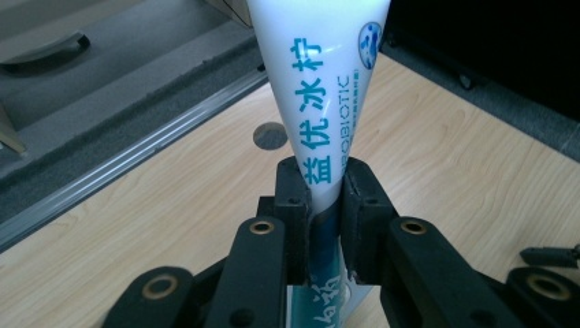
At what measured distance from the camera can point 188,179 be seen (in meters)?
0.385

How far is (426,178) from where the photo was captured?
0.373 metres

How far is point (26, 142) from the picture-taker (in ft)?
4.032

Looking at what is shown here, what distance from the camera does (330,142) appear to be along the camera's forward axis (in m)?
0.083

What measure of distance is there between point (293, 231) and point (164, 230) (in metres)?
0.313

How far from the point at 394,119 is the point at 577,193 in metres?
0.231

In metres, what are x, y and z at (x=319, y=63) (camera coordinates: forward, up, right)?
(0.072, 0.024, 0.007)

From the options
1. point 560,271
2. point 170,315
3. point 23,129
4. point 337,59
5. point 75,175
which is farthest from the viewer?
point 23,129

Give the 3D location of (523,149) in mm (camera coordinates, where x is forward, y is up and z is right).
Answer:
(392, 18, 313)

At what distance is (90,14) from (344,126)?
1.375 metres

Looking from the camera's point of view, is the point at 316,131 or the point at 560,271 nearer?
the point at 316,131

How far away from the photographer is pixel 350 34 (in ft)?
0.230

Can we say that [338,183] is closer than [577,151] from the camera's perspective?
Yes

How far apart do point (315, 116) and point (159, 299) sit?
0.055 meters

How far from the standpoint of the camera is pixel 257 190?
0.372m

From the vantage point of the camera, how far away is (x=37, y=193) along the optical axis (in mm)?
1125

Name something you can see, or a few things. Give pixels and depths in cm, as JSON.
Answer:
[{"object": "table", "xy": [443, 152], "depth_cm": 39.4}, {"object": "tube", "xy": [318, 103], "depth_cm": 7.7}]

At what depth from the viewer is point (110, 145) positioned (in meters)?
1.233
